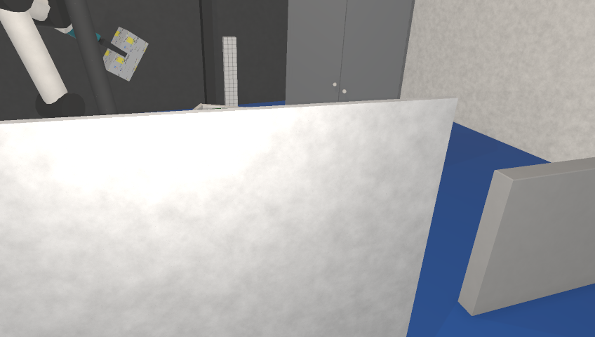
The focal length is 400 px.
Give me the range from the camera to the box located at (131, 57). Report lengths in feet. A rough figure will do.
5 ft
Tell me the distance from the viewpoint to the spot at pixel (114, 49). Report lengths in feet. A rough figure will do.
5 ft
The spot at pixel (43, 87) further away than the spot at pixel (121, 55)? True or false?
False
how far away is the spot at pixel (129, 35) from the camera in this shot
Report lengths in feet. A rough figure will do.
5 ft
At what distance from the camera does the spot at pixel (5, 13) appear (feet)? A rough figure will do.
3 ft
